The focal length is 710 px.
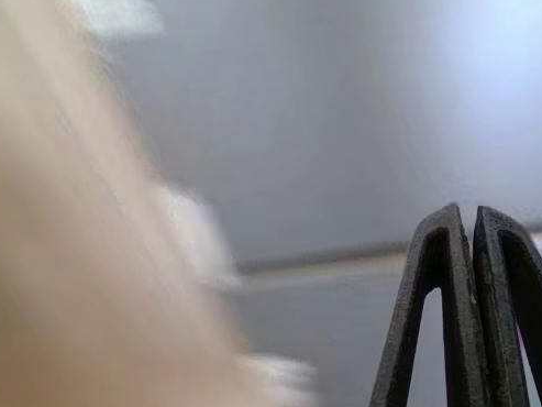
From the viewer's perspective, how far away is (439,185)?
1.725 feet

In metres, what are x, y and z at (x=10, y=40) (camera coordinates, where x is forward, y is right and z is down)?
(0.573, -0.185, -0.118)

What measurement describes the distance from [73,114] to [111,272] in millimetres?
180

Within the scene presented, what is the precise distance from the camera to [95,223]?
27.09 inches

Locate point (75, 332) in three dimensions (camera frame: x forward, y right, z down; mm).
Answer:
(790, -200, 137)

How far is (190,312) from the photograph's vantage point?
76.4 centimetres

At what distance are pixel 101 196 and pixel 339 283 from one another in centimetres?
22.5

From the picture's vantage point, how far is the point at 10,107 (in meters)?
0.611

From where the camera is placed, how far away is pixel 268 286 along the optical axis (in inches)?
23.94

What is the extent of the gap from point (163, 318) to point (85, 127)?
0.239 m

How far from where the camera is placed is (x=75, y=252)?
2.338 feet

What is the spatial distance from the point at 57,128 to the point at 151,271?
0.171 meters

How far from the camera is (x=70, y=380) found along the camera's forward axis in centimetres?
84.2

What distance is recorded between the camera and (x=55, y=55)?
578 mm

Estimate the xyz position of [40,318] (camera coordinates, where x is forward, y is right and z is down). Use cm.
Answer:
(77.6, -23.0, 11.9)

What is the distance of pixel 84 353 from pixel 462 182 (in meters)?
0.483

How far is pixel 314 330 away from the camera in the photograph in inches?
25.14
